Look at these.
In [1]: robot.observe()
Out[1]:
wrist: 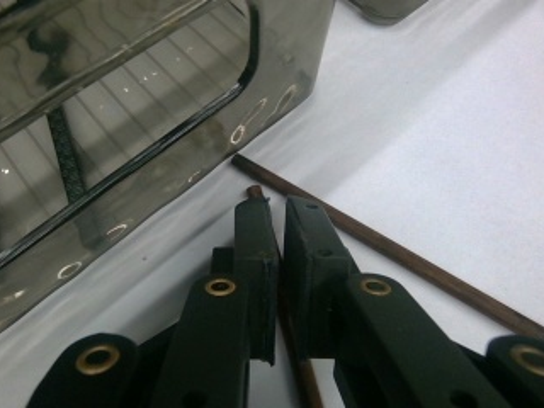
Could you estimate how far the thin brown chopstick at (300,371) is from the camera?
4.1 inches

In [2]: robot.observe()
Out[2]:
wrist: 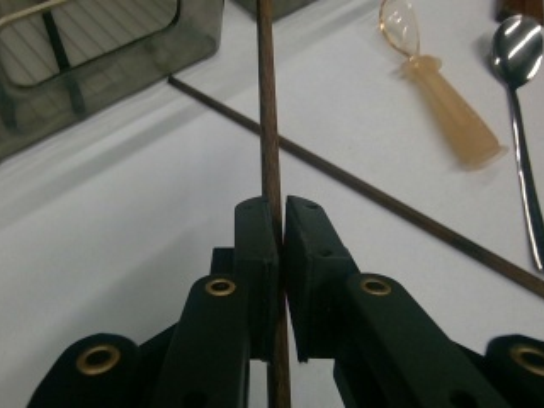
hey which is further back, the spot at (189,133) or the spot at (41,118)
the spot at (189,133)

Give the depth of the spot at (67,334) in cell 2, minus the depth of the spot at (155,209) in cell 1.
0.9 inches

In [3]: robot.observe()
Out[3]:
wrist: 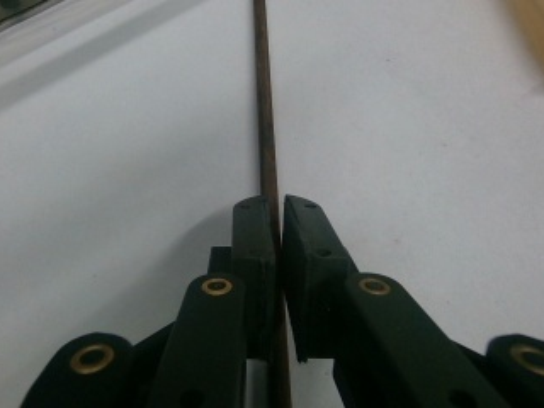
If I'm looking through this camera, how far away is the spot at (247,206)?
3.7 inches

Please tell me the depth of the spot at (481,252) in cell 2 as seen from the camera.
7.5 inches

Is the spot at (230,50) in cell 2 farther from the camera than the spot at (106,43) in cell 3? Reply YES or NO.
YES

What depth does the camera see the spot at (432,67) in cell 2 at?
9.3 inches

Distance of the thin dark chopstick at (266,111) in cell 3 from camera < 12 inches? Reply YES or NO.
YES

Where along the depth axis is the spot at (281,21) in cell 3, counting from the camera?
5.8 inches

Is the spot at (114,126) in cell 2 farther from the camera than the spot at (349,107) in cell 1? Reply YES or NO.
YES

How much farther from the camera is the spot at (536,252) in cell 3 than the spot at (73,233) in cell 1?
1.6 inches

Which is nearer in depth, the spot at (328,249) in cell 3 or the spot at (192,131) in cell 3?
the spot at (328,249) in cell 3

